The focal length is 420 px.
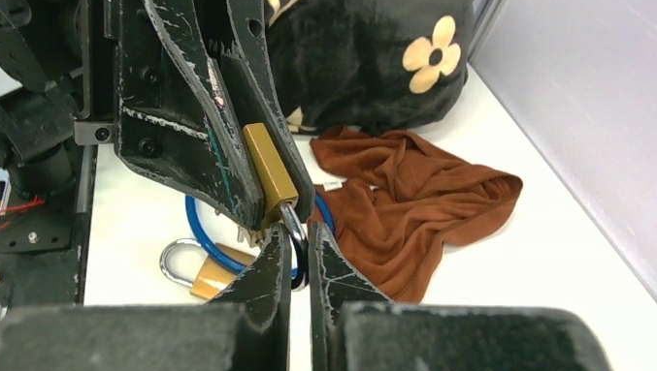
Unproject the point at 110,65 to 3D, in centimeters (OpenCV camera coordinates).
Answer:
(-9.2, -5.1, 17.1)

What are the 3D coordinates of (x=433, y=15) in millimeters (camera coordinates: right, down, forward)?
(142, -233, 578)

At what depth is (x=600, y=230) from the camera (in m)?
0.652

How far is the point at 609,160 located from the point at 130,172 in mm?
697

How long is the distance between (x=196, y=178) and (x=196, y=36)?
0.176 feet

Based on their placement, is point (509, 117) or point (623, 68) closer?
point (623, 68)

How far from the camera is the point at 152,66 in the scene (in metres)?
0.164

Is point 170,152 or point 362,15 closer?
point 170,152

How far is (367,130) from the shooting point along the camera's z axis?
640 millimetres

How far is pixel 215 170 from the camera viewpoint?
150mm

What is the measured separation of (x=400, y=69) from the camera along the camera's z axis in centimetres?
59.0

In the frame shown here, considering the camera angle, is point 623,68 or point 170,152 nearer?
point 170,152

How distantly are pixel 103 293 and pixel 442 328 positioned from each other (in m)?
0.472

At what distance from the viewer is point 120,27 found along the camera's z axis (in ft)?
0.505

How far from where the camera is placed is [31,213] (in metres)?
0.451

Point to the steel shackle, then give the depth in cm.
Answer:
(296, 225), 13.4 cm

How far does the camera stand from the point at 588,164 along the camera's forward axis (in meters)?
0.691

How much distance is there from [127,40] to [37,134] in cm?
31.0
